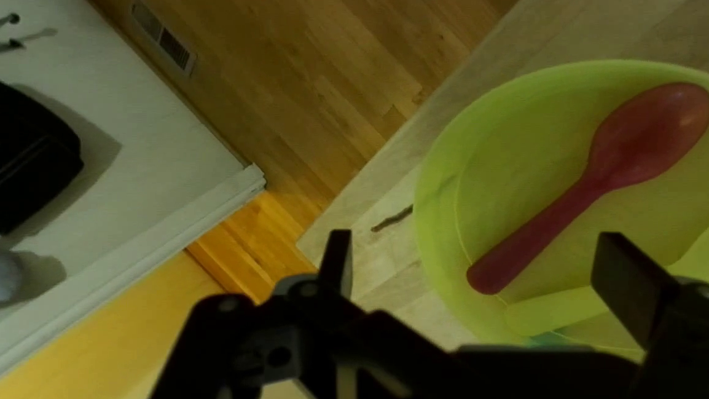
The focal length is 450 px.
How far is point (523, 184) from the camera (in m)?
0.236
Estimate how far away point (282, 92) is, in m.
1.531
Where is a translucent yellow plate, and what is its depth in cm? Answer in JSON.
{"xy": [504, 160], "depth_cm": 23.4}
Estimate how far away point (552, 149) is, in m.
0.218
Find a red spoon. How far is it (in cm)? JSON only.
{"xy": [651, 130], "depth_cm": 17.9}
